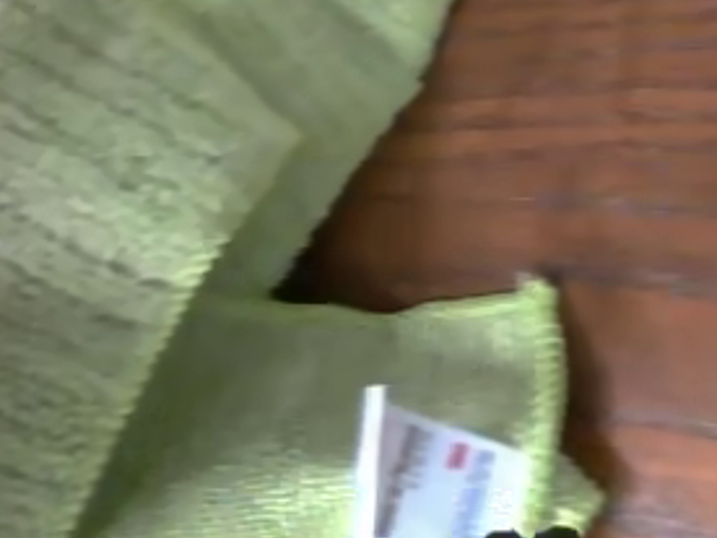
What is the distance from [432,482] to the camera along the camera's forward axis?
5.20 inches

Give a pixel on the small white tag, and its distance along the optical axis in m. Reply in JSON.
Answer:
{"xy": [419, 476], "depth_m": 0.131}

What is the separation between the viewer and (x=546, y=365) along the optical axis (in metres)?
0.15

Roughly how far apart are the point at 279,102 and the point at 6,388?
6.9cm

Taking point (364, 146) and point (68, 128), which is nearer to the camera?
point (68, 128)

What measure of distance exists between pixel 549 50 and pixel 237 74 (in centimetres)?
6.0

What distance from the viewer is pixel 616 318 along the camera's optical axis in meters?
0.15

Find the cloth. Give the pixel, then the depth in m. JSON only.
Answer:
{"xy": [97, 346], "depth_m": 0.146}

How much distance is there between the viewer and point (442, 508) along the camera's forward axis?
0.13 m

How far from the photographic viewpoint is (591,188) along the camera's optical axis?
157 mm

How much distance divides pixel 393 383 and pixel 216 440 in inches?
1.26

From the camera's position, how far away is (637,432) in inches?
5.69

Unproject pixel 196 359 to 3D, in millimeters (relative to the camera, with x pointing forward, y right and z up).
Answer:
(164, -29, -17)

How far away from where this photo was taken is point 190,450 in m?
0.15

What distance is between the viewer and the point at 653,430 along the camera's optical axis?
5.64 inches

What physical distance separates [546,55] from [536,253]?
40 mm

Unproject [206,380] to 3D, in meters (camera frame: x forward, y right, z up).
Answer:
(0.161, -0.027, -0.020)

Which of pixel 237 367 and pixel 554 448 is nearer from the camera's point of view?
pixel 554 448
